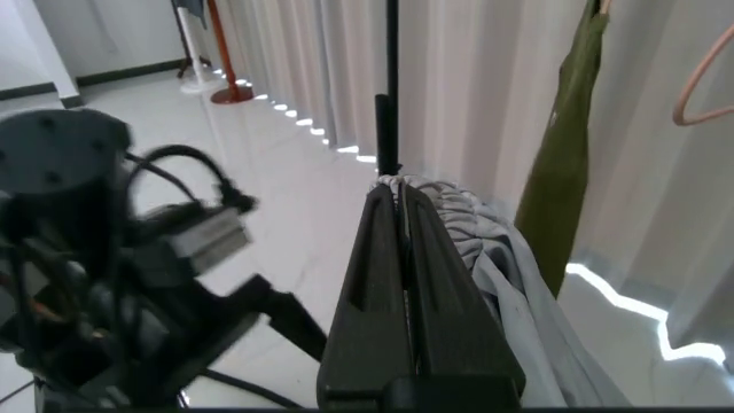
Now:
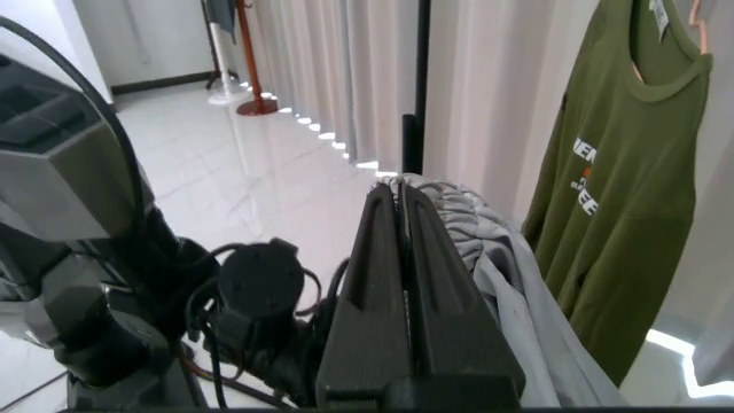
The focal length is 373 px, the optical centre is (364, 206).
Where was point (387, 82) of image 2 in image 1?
[362, 64]
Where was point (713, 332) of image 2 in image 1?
[685, 297]
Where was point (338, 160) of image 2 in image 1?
[318, 145]
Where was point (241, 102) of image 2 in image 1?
[215, 90]
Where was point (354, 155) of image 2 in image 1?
[334, 140]
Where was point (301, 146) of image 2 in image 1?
[278, 133]
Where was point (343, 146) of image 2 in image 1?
[321, 132]
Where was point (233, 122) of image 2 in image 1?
[208, 110]
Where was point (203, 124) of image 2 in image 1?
[177, 114]
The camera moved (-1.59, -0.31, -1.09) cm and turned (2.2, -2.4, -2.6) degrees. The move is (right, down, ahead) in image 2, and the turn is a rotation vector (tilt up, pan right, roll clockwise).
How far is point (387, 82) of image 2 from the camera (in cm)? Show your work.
In image 1: (362, 64)
Lens distortion: small
Corrected for the turn = (362, 64) rotated by (-2.2, 2.4, 2.6) degrees = (384, 80)
Parallax in x = 384 - 387 = -3 px, too small to triangulate
Depth by eye: about 186.1 cm
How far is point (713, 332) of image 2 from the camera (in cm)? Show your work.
In image 1: (685, 297)
Lens distortion: too large to triangulate
Depth by eye: about 100.6 cm
